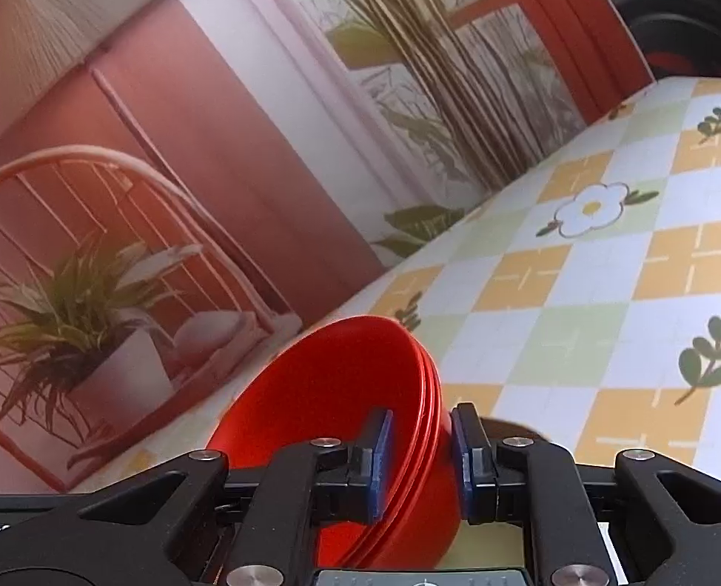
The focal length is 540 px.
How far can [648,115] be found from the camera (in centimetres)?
39.0

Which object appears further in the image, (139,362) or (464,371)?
(139,362)

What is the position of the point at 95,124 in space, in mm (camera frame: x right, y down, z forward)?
(-266, -164, 487)

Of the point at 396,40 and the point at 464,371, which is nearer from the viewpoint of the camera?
the point at 464,371

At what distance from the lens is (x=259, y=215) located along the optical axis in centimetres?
57.5

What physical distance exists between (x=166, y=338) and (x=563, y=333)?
46.6 cm

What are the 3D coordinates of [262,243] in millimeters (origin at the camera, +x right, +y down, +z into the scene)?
(-106, -53, 589)

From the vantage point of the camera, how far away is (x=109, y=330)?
1.925 ft

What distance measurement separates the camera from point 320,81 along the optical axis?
530 mm

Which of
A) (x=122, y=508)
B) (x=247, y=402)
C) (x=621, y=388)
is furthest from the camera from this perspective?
(x=621, y=388)

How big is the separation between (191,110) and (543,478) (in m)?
0.516

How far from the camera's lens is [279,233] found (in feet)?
1.929

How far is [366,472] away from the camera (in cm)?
9.8

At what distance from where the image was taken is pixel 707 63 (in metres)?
0.554

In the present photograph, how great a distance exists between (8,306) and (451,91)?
54.1 cm

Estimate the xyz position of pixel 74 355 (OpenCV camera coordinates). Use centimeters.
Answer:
(-33.7, 7.3, 58.5)

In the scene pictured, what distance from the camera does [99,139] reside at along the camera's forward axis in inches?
19.49

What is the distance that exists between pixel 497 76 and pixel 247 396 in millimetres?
473

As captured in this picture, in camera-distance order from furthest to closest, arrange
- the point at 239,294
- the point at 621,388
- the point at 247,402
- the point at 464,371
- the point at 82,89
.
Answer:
the point at 239,294 > the point at 82,89 > the point at 464,371 > the point at 621,388 > the point at 247,402

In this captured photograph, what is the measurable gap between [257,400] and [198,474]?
0.123 m

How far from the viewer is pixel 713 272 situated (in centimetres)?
23.8

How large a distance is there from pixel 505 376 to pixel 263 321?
38.5 centimetres
